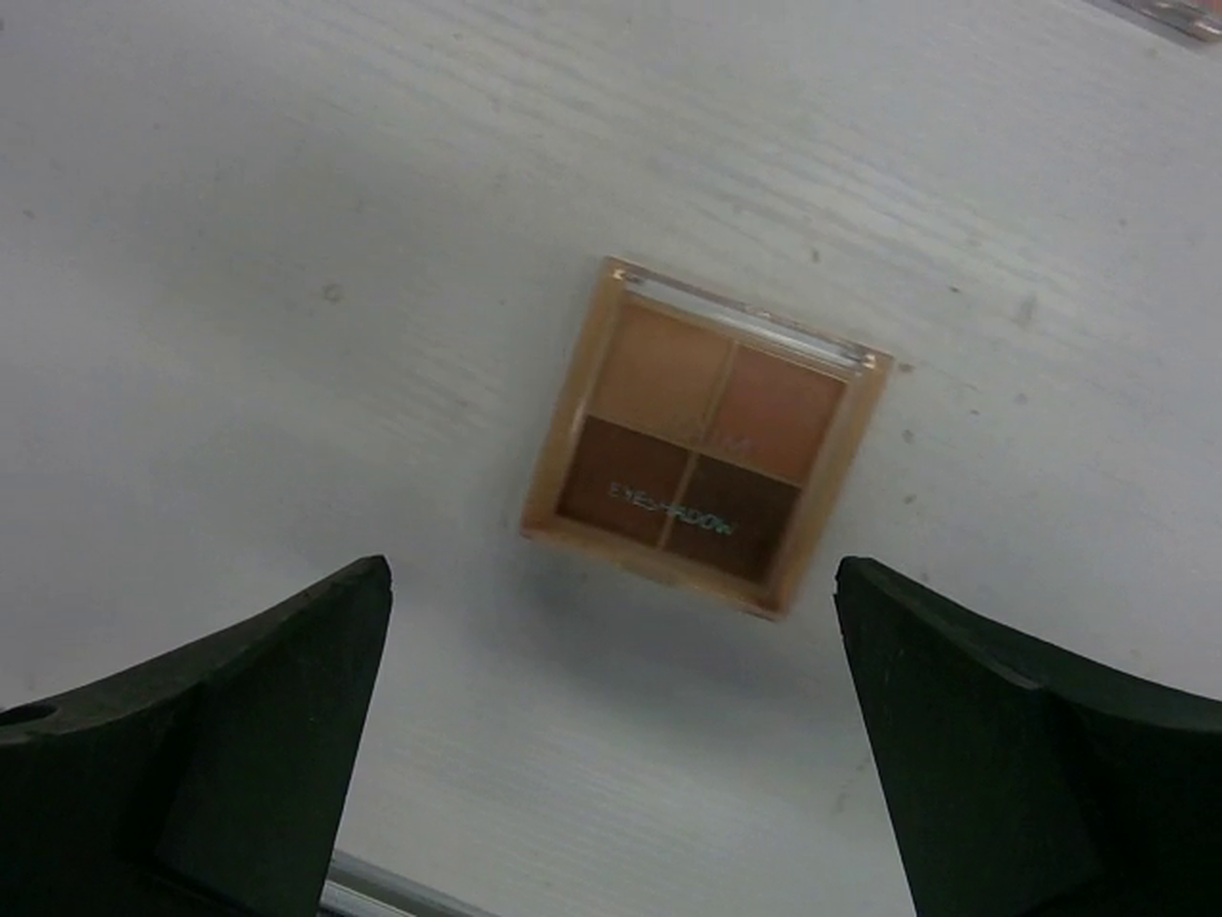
I need the width of the small brown palette at (703, 436).
1: 143 mm 2: 68 mm 3: 302 mm
Answer:
2
How far does the desk at (287, 172) lie from the point of view of this shot?
1: 170 mm 2: 121 mm 3: 85 mm 4: 240 mm
Answer:
1
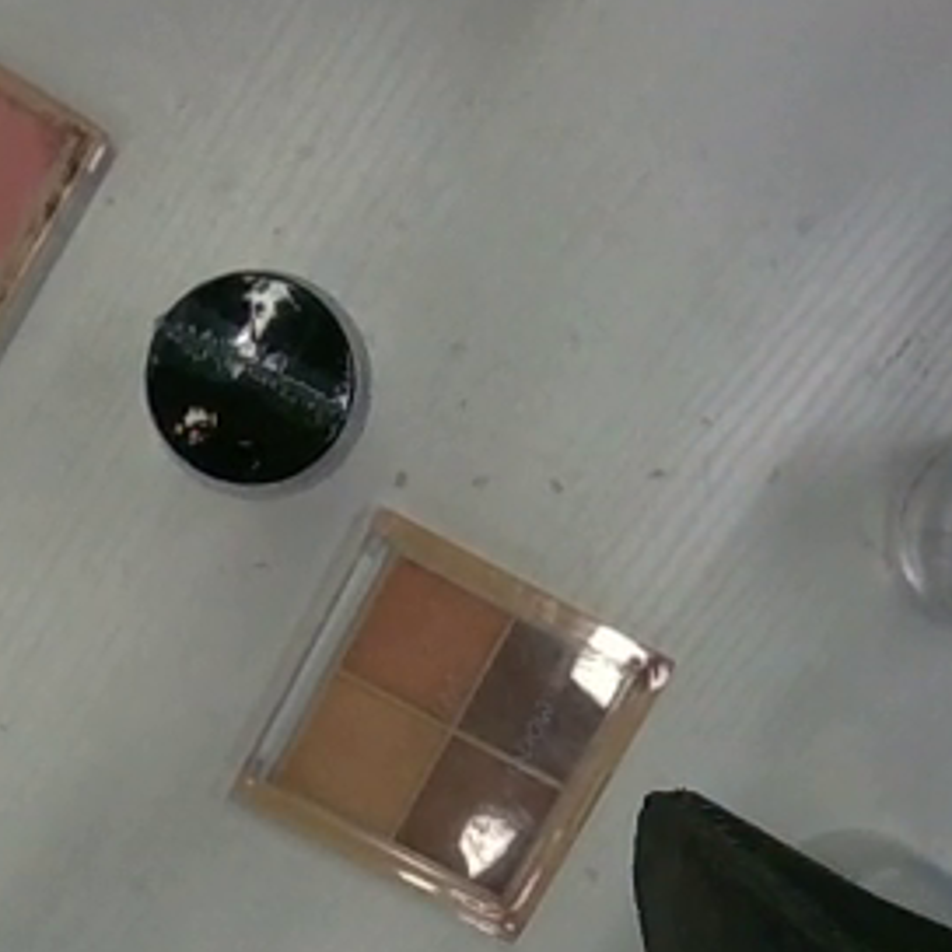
I need the width of the upright black-capped bottle at (257, 376).
1: 19 mm 2: 50 mm 3: 31 mm
Answer:
3
How far does the brown palette at (453, 719) lie from the point of view of this shot?
1: 279 mm 2: 129 mm
Answer:
1
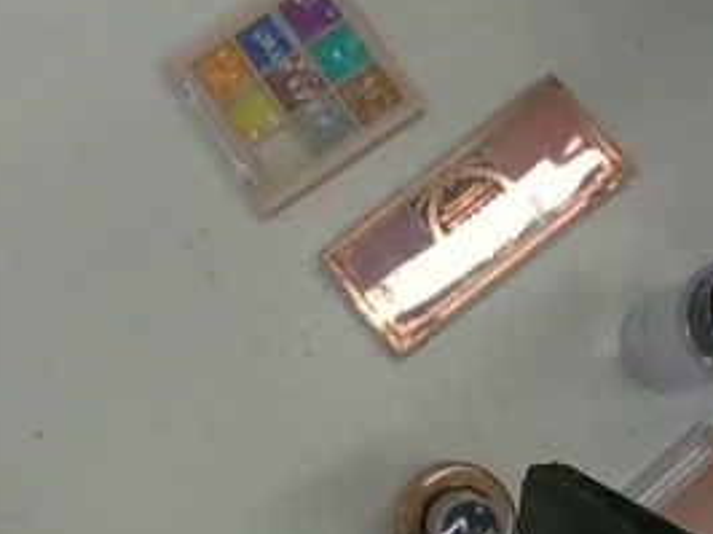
I need the width of the multicoloured palette at (290, 84).
1: 69 mm 2: 117 mm
Answer:
1
How far does the multicoloured palette at (290, 84) lie from the point of view of this shot?
1: 377 mm 2: 111 mm 3: 205 mm 4: 694 mm
Answer:
1
